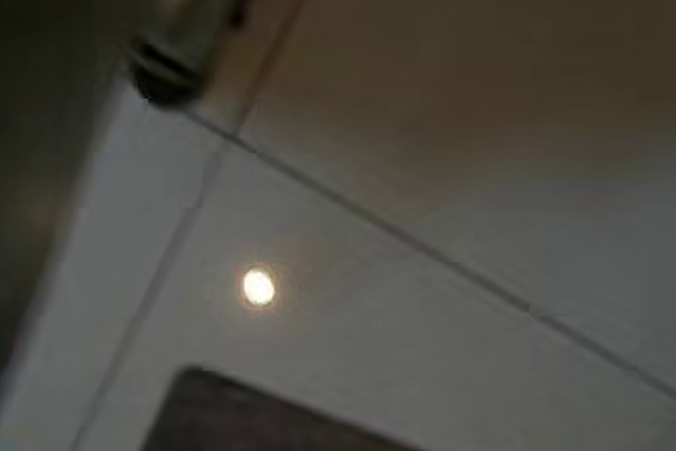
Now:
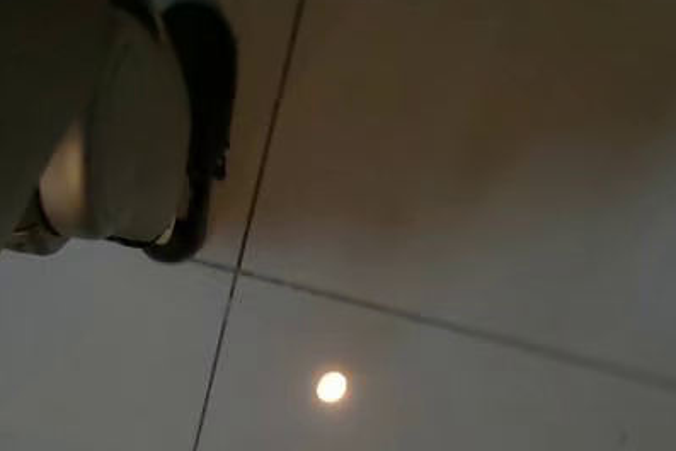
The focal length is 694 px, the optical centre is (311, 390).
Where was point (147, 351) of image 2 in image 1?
[113, 203]
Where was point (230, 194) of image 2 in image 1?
[242, 52]
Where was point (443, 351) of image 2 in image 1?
[414, 275]
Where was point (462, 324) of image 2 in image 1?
[439, 252]
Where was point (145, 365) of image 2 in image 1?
[108, 217]
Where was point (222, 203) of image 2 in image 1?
[233, 61]
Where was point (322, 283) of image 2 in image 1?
[315, 176]
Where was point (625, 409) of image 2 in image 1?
[563, 370]
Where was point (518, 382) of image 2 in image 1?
[475, 322]
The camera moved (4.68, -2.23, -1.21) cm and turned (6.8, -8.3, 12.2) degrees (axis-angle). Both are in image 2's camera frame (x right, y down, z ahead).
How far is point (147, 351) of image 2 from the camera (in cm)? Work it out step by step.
Same point in image 1: (113, 203)
Lens distortion: small
Without the rotation = (113, 203) rotated by (-6.8, 8.3, -12.2) degrees = (196, 326)
Disparity in x = 196 - 147 = 49 px
Pixels from centre = 196 - 311 = -115 px
Depth = (focal length × move right - pixels from centre × move ahead) / disparity = (694 × 4.68 - (-115) × (-1.21)) / 49 = (3247.92 - 139.15) / 49 = 3108.77 / 49 = 63.4 cm
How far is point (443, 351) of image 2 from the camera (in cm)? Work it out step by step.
Same point in image 1: (414, 275)
Lens distortion: small
Without the rotation = (414, 275) rotated by (-6.8, 8.3, -12.2) degrees = (498, 326)
Disparity in x = 498 - 443 = 55 px
Pixels from centre = 498 - 311 = 187 px
Depth = (focal length × move right - pixels from centre × move ahead) / disparity = (694 × 4.68 - 187 × (-1.21)) / 55 = (3247.92 - (-226.27)) / 55 = 3474.19 / 55 = 63.2 cm
